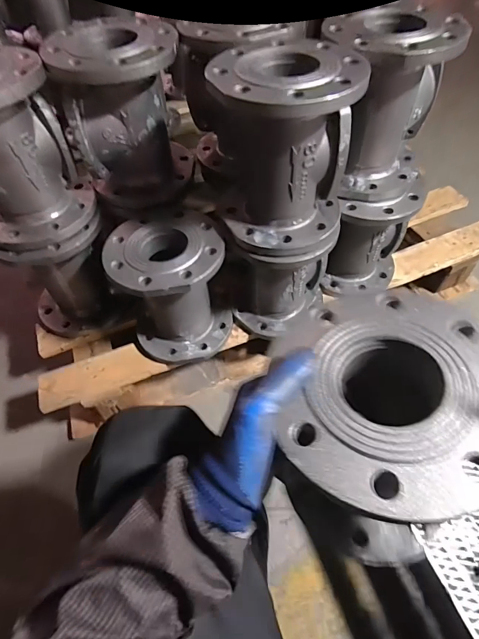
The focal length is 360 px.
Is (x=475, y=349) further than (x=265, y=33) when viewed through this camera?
No

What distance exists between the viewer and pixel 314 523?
691 millimetres

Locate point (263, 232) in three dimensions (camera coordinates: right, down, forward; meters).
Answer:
(0.037, -0.136, 0.567)

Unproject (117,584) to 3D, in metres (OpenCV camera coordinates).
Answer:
(-0.083, 0.181, 0.250)

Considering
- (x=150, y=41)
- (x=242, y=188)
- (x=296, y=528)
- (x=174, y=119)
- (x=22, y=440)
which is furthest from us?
(x=174, y=119)

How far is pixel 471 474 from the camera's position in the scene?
239mm

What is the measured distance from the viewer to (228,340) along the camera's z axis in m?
0.75

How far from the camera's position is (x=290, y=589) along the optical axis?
0.65m

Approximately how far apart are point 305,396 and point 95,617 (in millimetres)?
207

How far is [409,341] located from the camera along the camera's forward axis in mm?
303

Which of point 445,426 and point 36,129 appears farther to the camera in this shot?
point 36,129

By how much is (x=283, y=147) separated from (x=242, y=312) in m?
0.37

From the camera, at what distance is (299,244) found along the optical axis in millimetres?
560

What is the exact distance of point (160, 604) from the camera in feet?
0.83

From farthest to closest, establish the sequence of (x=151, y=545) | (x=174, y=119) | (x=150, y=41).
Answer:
(x=174, y=119) → (x=150, y=41) → (x=151, y=545)

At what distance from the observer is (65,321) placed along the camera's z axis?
30.65 inches

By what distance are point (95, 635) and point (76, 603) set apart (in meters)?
0.02

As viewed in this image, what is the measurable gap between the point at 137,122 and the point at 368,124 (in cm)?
36.1

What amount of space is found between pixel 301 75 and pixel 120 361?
569 millimetres

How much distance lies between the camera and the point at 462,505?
22.7 centimetres

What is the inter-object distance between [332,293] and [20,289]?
78.2 centimetres

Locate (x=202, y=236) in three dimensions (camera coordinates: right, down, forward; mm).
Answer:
(-60, -134, 592)

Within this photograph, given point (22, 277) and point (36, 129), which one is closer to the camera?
point (36, 129)
